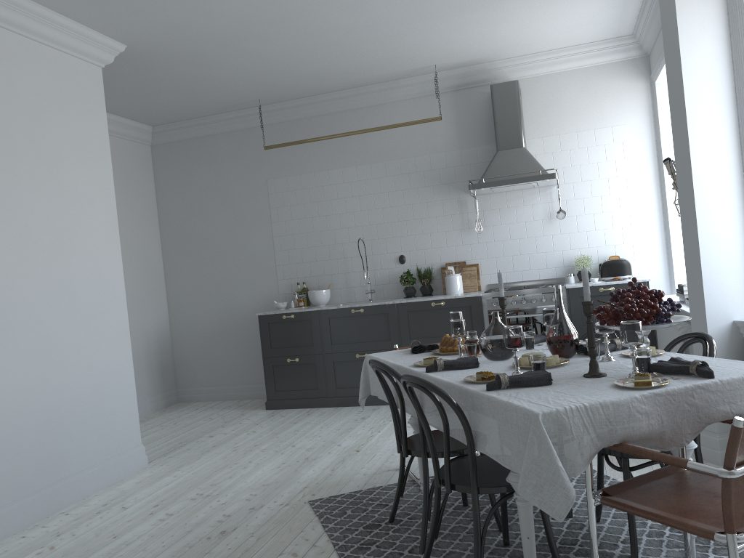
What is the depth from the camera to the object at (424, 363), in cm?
329.6
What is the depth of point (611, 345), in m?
3.11
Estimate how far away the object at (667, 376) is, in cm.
238.3
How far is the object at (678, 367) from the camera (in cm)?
241.9
